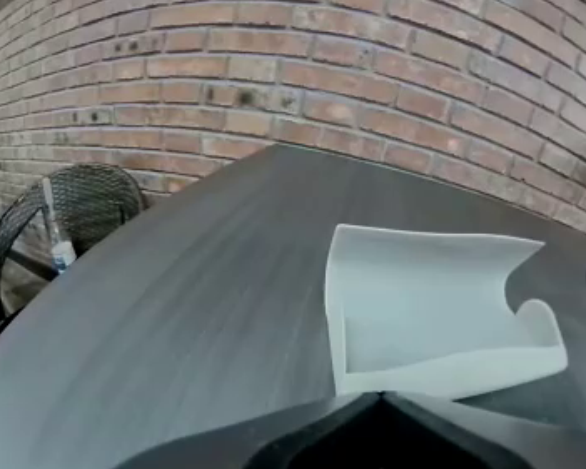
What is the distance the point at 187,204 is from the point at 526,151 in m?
0.65

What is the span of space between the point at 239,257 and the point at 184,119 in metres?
0.55

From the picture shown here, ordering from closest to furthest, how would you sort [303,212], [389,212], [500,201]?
1. [303,212]
2. [389,212]
3. [500,201]

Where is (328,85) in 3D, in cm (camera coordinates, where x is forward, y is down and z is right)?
(48.7, -30.5, 5.6)

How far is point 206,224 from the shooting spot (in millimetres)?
245

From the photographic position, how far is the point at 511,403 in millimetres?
91

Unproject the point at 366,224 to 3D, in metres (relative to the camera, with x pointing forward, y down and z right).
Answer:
(0.272, -0.012, 0.080)

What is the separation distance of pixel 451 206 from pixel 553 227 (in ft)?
1.04

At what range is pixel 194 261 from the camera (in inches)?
7.75

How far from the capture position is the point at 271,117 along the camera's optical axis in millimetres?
552

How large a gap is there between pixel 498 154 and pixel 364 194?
0.36m

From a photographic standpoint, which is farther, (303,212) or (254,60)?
(254,60)

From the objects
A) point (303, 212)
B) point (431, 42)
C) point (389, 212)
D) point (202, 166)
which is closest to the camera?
point (303, 212)

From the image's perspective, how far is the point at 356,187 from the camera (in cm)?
37.2

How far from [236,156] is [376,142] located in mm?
325

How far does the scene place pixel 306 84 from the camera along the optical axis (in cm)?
49.9

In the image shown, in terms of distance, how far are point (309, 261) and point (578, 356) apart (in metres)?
0.25

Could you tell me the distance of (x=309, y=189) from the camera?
0.34 meters

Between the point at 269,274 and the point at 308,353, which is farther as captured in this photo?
the point at 269,274

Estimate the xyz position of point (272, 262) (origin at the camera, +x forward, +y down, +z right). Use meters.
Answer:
(0.201, 0.022, -0.016)

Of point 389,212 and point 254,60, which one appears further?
point 254,60

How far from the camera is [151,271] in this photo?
0.18 meters

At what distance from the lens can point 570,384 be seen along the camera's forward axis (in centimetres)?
8.7
